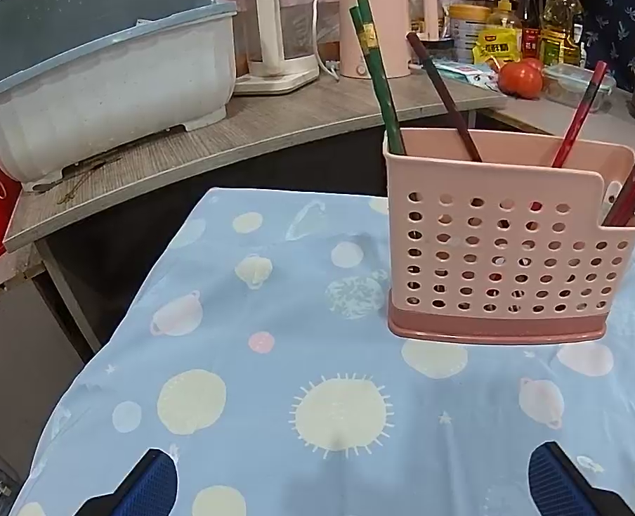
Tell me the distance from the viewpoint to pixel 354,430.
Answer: 26.2 cm or so.
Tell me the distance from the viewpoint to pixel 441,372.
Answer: 29.2 cm or so.
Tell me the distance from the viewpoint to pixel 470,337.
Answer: 31.2 cm or so.
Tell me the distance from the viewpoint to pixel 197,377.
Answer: 30.7 cm or so.
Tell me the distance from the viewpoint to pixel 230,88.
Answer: 62.4 cm or so.
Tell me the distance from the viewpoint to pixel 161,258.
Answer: 45.1 cm or so.
